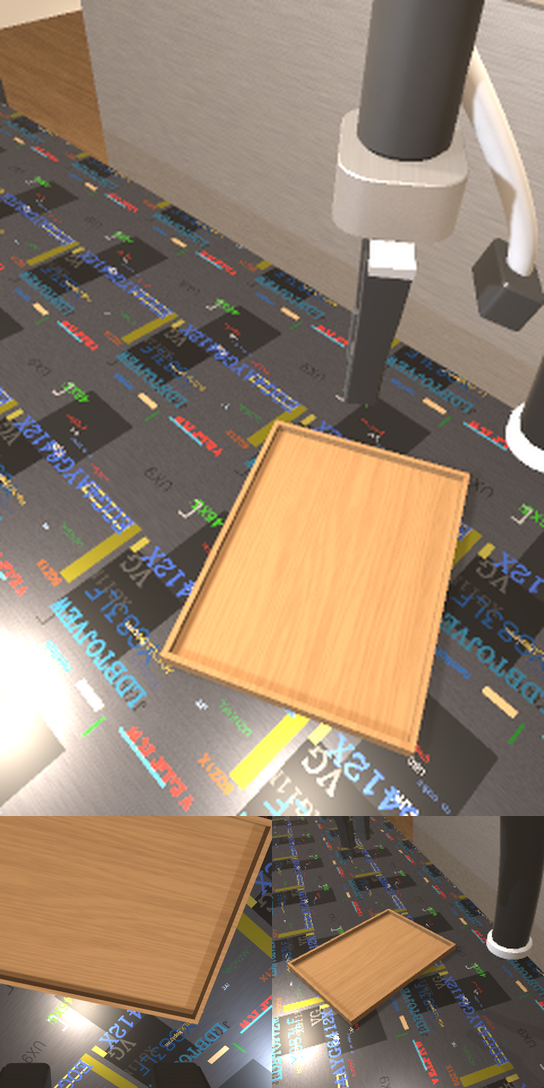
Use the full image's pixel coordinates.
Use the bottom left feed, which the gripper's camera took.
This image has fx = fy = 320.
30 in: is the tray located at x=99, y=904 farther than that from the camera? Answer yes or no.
no
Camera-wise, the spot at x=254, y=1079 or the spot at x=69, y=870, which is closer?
the spot at x=69, y=870
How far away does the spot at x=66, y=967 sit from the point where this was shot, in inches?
13 in
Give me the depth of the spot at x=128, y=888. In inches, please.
12 in
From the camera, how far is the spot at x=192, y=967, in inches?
13 in
